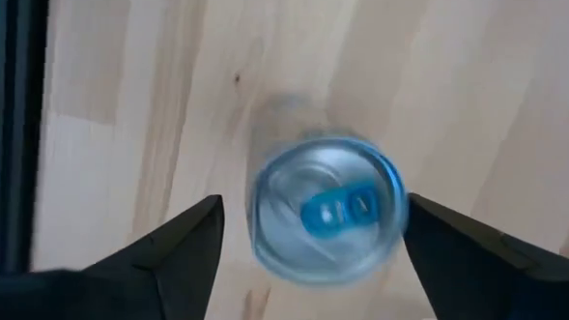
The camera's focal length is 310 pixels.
Between pixel [213, 217] and pixel [451, 101], the lens is nearest to pixel [213, 217].
In this image, the depth of pixel [437, 36] is roughly 8.4 in.
Seen from the camera, of pixel [372, 141] and pixel [487, 263] the further one is pixel [372, 141].
From the viewpoint of this photo, pixel [173, 136] is 8.7 in away.
Seen from the camera, pixel [219, 90] lies at a depth of 8.4 in.
The Euclidean distance from pixel [372, 141] to pixel [437, 36] measures 3.3 in.
